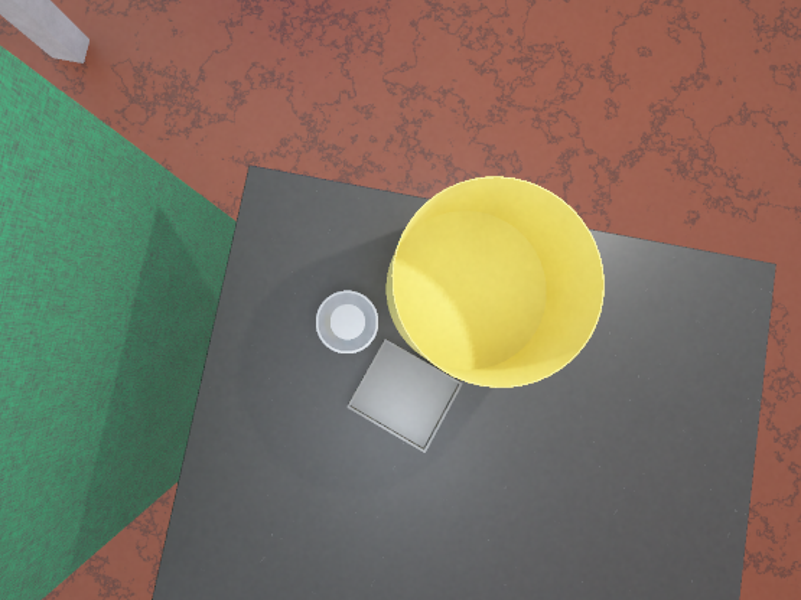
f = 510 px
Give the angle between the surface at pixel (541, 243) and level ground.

90°

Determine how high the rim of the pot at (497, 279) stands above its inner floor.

184 mm

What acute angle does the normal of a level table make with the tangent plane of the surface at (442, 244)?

90°

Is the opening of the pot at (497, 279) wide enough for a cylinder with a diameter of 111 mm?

yes

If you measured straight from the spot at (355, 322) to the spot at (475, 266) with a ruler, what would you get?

199 mm

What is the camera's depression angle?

86°

